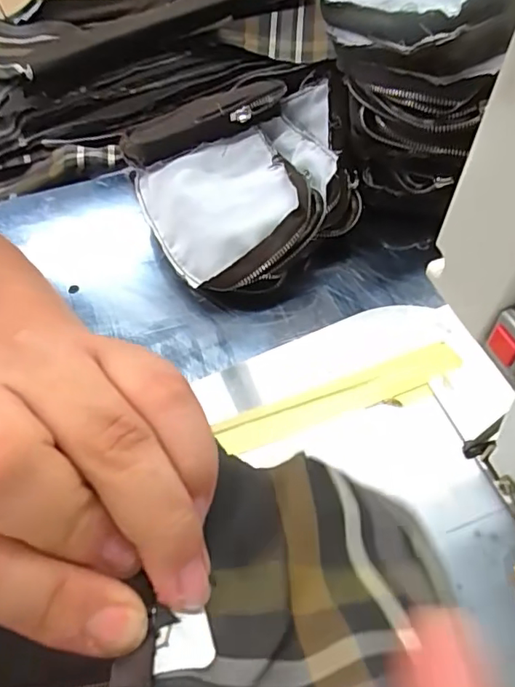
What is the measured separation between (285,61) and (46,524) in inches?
21.24

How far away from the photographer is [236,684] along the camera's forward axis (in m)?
0.127

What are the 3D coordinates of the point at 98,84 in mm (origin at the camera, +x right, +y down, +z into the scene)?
(-154, -251, 517)

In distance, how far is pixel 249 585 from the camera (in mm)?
150

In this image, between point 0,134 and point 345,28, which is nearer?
point 345,28

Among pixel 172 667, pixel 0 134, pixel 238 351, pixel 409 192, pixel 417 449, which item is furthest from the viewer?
pixel 0 134

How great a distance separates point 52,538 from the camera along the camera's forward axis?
0.124 metres

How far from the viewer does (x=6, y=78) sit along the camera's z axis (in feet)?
1.704

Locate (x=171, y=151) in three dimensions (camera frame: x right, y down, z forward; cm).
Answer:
(-6.7, -14.9, 41.4)

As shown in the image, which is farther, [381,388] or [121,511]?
[381,388]

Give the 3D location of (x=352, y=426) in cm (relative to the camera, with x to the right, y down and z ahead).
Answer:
(5.9, 5.2, 33.4)

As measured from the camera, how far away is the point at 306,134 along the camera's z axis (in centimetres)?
42.7

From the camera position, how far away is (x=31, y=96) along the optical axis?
1.658 ft

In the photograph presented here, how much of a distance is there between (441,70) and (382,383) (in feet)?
0.654

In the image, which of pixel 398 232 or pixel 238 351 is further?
pixel 398 232

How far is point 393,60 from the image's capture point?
13.75 inches

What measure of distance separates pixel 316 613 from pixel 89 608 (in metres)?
0.063

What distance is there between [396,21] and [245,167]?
0.142 metres

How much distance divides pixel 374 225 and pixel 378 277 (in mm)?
65

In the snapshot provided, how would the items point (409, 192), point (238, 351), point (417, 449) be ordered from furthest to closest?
point (409, 192), point (238, 351), point (417, 449)

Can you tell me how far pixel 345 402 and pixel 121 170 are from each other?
0.986ft

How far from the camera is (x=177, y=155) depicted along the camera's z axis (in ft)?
1.361

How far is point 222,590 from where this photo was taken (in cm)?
14.8
